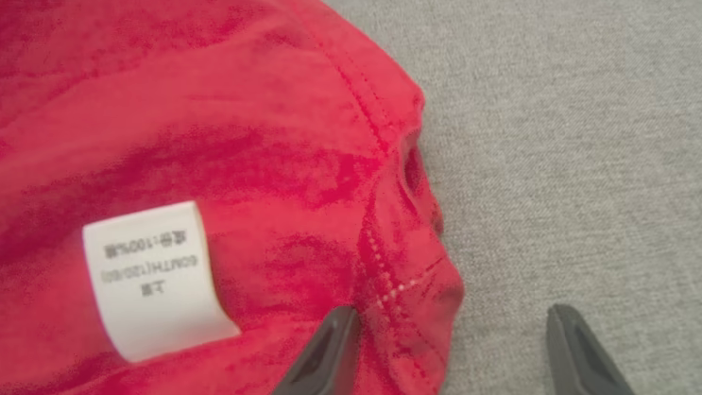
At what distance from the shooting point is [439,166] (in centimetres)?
14.1

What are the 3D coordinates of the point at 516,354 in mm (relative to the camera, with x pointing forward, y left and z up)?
(97, -37, -35)

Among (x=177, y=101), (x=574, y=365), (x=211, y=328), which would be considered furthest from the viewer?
(x=177, y=101)

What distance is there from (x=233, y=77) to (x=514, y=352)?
0.096 metres

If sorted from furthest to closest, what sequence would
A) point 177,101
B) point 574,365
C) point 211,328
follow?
point 177,101, point 211,328, point 574,365

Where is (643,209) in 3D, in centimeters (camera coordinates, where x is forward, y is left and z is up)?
(11.7, -8.0, -0.2)

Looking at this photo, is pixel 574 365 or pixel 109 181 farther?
pixel 109 181

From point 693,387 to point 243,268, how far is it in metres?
0.101

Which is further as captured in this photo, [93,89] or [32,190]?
[93,89]

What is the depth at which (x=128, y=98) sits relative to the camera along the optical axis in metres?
0.129

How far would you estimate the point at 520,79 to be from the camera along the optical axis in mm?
165

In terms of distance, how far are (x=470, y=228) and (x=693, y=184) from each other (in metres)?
0.067

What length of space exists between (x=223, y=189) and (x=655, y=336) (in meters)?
0.105

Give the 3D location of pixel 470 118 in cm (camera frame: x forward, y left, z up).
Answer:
(15.4, -3.9, 2.6)

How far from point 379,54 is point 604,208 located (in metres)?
0.080

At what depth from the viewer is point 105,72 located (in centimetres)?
13.9

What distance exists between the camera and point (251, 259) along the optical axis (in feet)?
0.348

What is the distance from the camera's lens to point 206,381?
0.101 m

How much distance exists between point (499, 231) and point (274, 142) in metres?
0.060

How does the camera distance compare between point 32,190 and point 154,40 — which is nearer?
point 32,190

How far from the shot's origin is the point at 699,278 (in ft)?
0.326

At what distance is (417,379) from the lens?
9.4 cm

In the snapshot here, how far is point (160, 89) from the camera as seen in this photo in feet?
0.423
